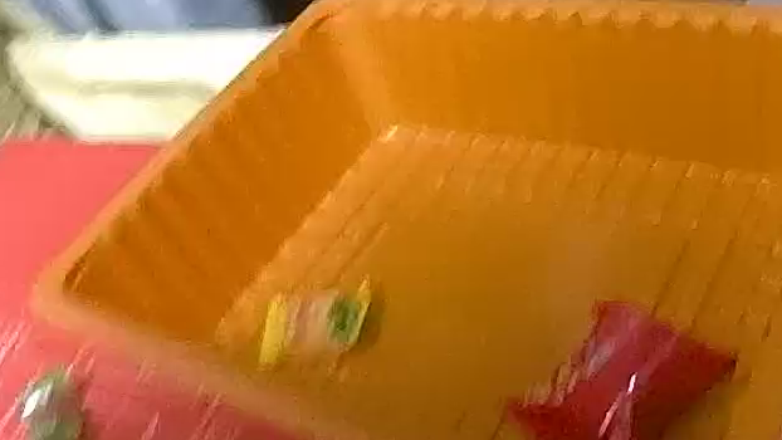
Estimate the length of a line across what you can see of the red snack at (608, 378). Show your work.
Actual size ≈ 3.7 cm
Endpoints: (575, 352), (670, 427)
Apparent size = √((670 - 575)² + (427 - 352)²) = 121 px
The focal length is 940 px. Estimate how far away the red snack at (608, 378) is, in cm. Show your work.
Distance = focal length × actual size / apparent size = 940 × 3.7 / 121 = 28.7 cm
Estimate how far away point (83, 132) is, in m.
1.13
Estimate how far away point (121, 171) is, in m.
0.50
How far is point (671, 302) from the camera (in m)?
0.33
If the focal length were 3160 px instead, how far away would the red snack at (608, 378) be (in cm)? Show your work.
Distance = focal length × actual size / apparent size = 3160 × 3.7 / 121 = 96.6 cm
